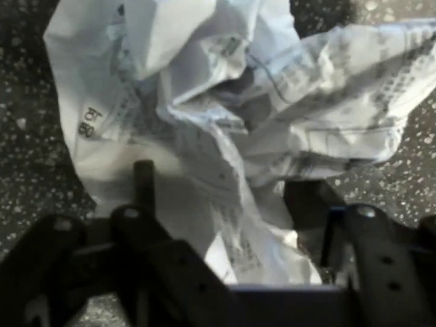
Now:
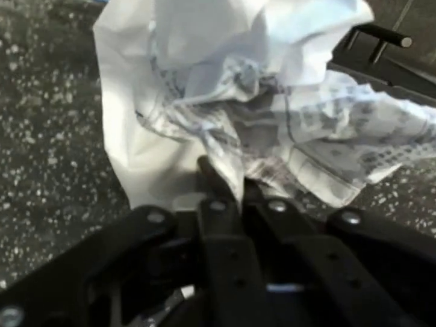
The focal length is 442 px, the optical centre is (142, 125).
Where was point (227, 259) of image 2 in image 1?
on the gripper
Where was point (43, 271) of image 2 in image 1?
on the gripper
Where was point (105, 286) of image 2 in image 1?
on the gripper
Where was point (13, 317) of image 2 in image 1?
on the gripper
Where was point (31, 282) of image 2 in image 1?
on the gripper
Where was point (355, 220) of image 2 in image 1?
on the gripper
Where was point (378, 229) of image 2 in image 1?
on the gripper
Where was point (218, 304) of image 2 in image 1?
on the gripper
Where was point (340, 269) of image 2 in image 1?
on the gripper
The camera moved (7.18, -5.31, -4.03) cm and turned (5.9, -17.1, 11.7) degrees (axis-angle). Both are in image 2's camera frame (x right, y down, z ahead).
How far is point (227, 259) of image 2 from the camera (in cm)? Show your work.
In image 1: it moves with the camera, so can't triangulate
Depth by eye ≈ 9.6 cm
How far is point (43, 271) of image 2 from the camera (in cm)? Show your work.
In image 1: it moves with the camera, so can't triangulate
Depth by eye ≈ 9.8 cm
